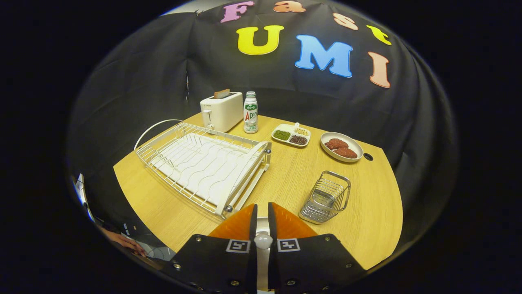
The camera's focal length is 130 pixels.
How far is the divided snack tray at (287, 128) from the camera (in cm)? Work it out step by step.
Physical size ≈ 16.0 cm
Opposite edges: (274, 127), (309, 138)
Size in the image = √((309 − 274)² + (138 − 127)²) = 37 px
Distance from the camera = focal length × physical size ÷ size in the image = 130 × 16.0 ÷ 37 = 56.2 cm
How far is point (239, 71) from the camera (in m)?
0.648
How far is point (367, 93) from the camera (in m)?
0.524
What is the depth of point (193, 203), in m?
0.274
